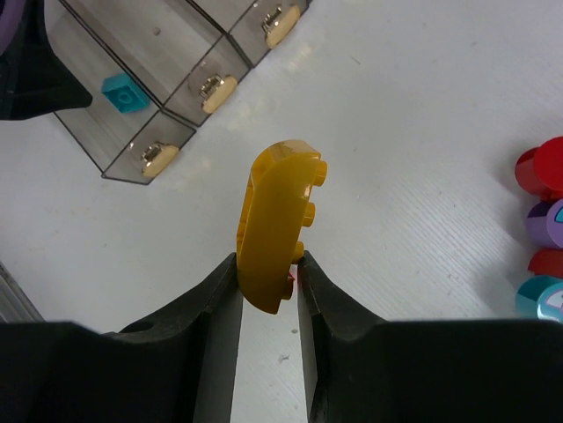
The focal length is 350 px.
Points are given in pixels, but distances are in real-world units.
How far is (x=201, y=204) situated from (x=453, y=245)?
0.759 feet

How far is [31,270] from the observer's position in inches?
15.33

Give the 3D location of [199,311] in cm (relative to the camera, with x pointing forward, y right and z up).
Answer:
(8.4, -2.0, -2.4)

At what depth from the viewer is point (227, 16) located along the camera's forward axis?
0.343 m

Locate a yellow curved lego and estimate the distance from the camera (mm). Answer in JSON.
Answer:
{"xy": [278, 220], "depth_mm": 118}

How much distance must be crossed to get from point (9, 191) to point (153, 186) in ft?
0.629

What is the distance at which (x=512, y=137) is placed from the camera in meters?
0.281

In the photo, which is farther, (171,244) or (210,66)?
(171,244)

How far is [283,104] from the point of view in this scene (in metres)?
0.327

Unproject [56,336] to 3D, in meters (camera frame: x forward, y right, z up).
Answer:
(0.034, -0.022, -0.012)

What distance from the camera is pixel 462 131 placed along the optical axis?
290 mm

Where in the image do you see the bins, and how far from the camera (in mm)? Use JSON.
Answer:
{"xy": [166, 78], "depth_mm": 356}

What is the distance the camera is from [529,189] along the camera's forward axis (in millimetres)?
258

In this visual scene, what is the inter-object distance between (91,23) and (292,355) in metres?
0.411

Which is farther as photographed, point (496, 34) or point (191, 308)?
point (496, 34)

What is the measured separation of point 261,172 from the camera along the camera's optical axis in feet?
0.387

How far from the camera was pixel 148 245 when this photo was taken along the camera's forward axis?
1.166 feet

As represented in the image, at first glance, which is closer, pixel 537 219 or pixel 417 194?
pixel 537 219

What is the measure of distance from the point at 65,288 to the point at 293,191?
1.208ft
